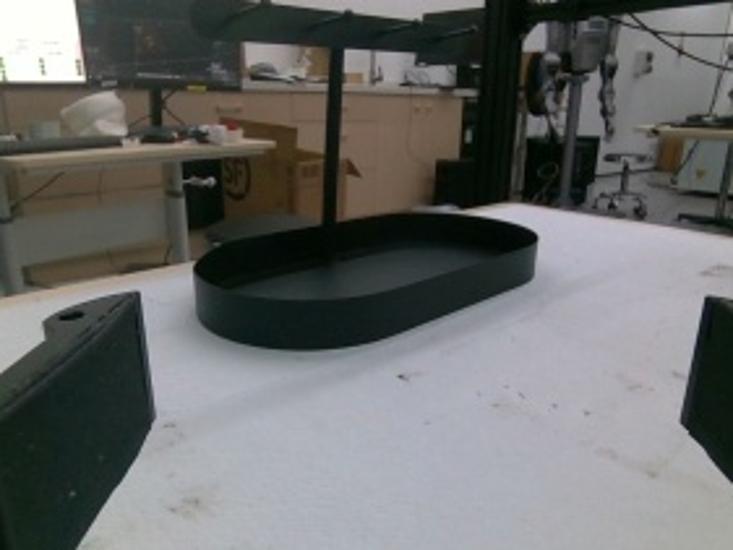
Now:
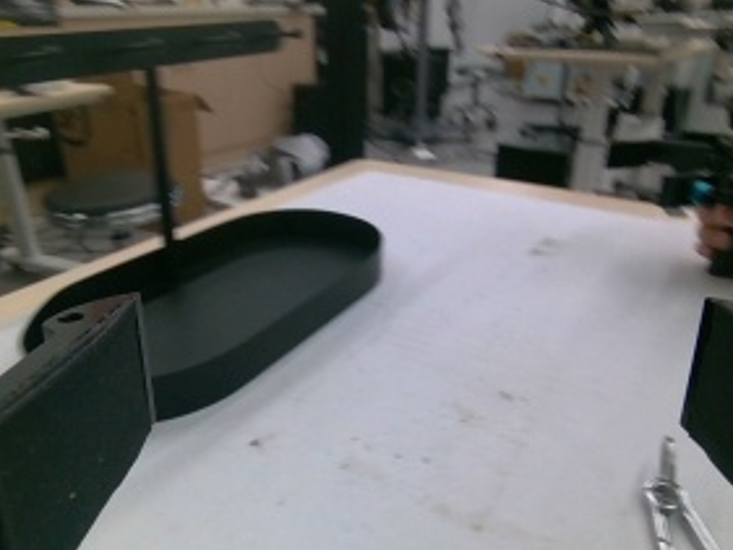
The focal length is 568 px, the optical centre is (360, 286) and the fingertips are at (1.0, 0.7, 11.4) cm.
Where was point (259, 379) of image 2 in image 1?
[407, 333]
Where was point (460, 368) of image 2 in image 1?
[624, 349]
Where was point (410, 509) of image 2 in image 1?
[571, 448]
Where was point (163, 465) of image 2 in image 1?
[310, 380]
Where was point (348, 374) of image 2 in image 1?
[499, 339]
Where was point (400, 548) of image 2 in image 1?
[560, 476]
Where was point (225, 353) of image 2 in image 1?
[378, 294]
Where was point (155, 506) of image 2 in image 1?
[300, 407]
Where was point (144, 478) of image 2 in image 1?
[291, 386]
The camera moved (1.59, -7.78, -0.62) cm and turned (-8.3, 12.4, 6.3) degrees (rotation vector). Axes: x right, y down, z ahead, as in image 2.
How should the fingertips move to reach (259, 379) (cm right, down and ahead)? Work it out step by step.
In image 1: (407, 333)
Lens distortion: small
Without the rotation = (407, 333) rotated by (8.3, -12.4, -6.3) degrees = (284, 252)
Parallax in y = 252 - 379 = -127 px
Pixels from centre = 252 - 286 = -34 px
Depth = (focal length × move down - pixels from centre × move ahead) / parallax = (568 × (-7.78) - (-34) × (-0.62)) / (-127) = (-4419.04 - 21.08) / (-127) = -4440.12 / (-127) = 35.0 cm
Right of the camera = (x - centre x) × depth / focal length = (259 - 360) × 35.0 / 568 = -6.2 cm
Down from the camera = (y - centre y) × depth / focal length = (379 - 286) × 35.0 / 568 = 5.7 cm
Offset = (right, down, depth) - fingertips = (-6.2, 5.7, 35.0) - (1.0, 0.7, 11.4) = (-7.2, 5.0, 23.6) cm
Between the fingers? no
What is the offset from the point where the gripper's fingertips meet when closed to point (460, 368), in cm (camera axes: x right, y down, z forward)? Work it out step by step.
In image 1: (624, 349)
Lens distortion: small
Without the rotation = (624, 349) rotated by (8.3, -12.4, -6.3) degrees = (486, 244)
Parallax in y = 244 - 368 = -124 px
Pixels from centre = 244 - 286 = -42 px
Depth = (focal length × move down - pixels from centre × move ahead) / parallax = (568 × (-7.78) - (-42) × (-0.62)) / (-124) = (-4419.04 - 26.04) / (-124) = -4445.08 / (-124) = 35.8 cm
Right of the camera = (x - centre x) × depth / focal length = (460 - 360) × 35.8 / 568 = 6.3 cm
Down from the camera = (y - centre y) × depth / focal length = (368 - 286) × 35.8 / 568 = 5.2 cm
Offset = (right, down, depth) - fingertips = (6.3, 5.2, 35.8) - (1.0, 0.7, 11.4) = (5.3, 4.5, 24.4) cm
Between the fingers? no
